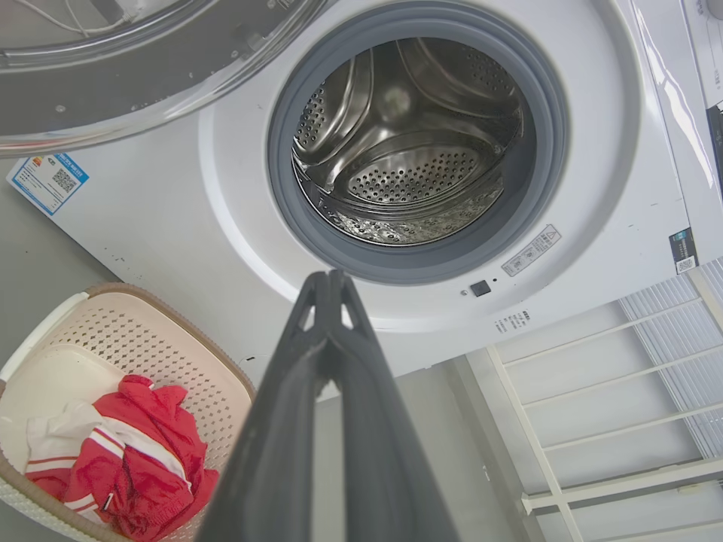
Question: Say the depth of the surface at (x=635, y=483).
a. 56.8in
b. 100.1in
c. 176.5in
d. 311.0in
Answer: a

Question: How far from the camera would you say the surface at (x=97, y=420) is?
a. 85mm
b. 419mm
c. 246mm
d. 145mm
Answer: b

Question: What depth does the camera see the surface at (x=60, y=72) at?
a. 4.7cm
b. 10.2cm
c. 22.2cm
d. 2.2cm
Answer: c

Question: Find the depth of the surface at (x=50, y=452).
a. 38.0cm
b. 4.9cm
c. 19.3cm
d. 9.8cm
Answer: a

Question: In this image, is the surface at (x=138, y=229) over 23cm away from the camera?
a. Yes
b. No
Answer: a

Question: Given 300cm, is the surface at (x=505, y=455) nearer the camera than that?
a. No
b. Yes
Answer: b

